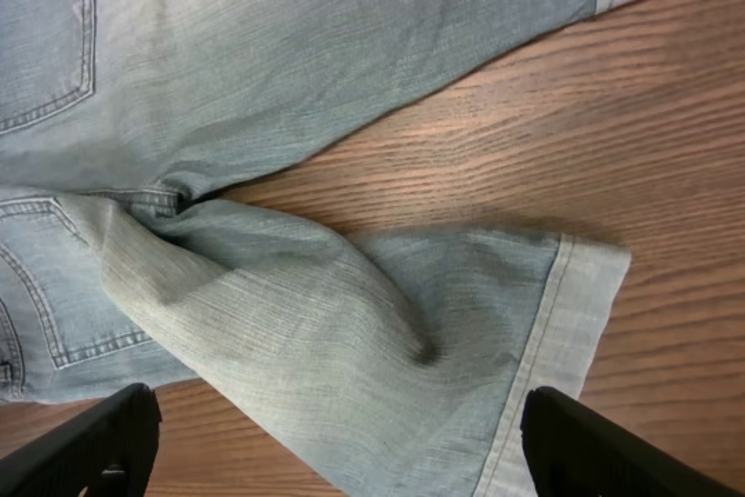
To center the gripper on the denim at pixel column 97, row 109, go left or right?
Answer:
left
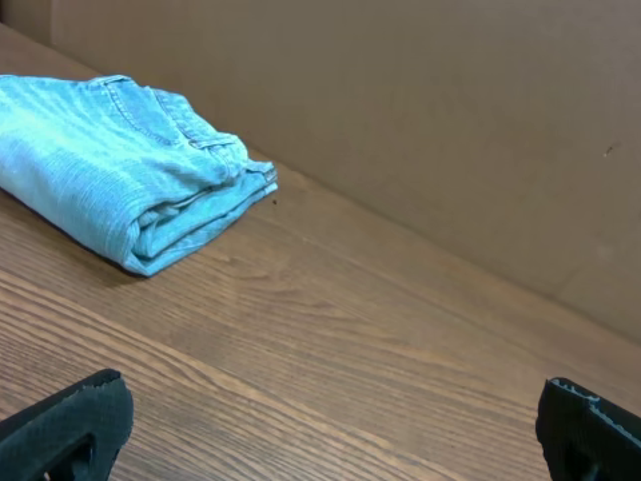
To center the gripper on the denim at pixel column 98, row 147, go left or right?
Answer:
left
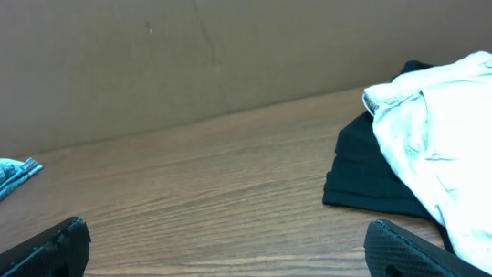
To center the gripper on the black garment at pixel column 363, row 186, go left or right?
Answer:
right
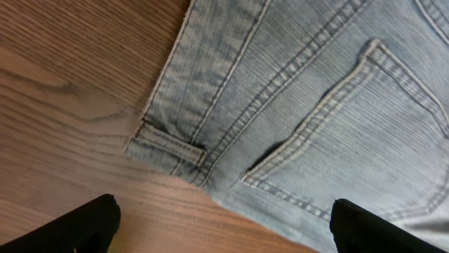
To center the gripper on the denim at pixel column 293, row 119, go left or right?
Answer:
right
